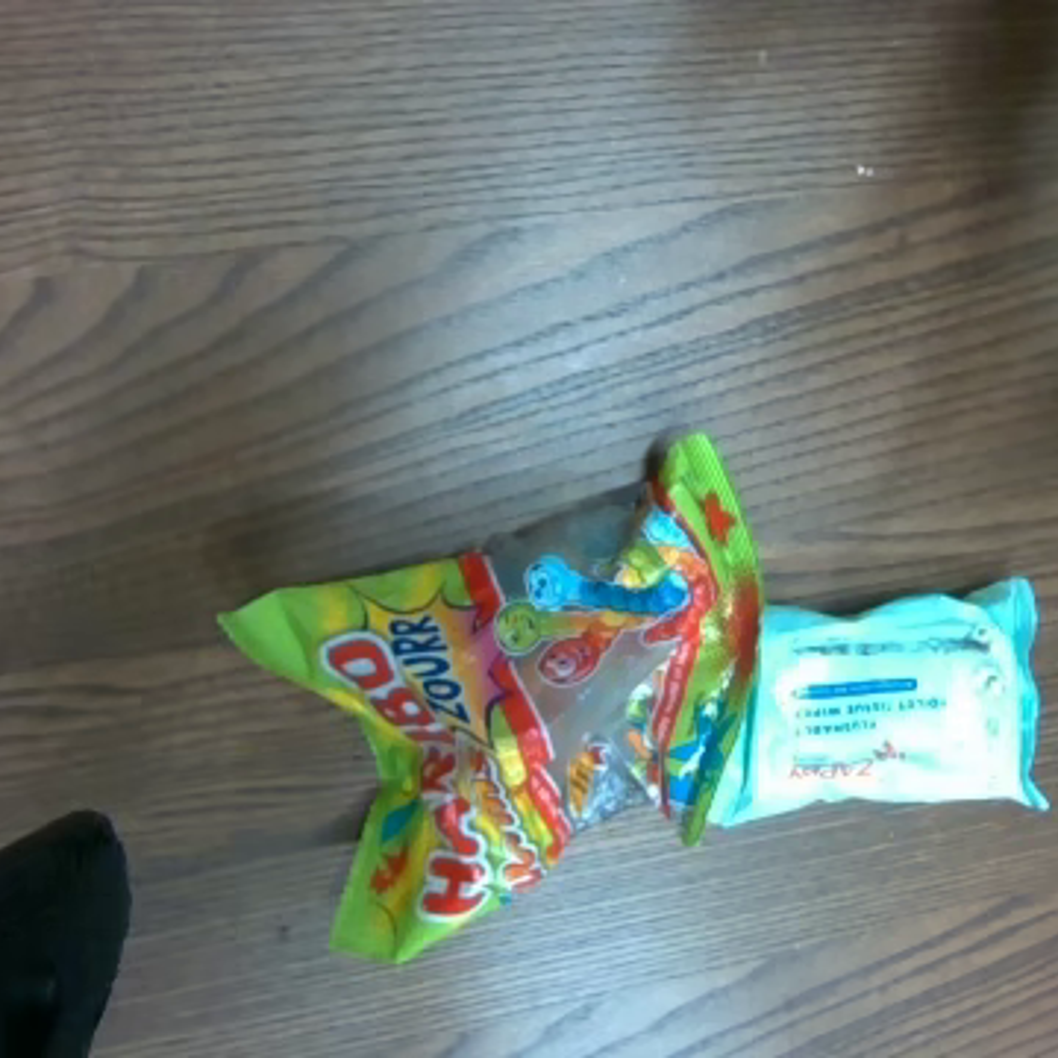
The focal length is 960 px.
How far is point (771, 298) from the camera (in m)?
0.338
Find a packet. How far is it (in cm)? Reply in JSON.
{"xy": [894, 703], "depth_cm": 33.3}
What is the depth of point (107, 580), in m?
0.308
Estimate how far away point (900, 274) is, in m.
0.346
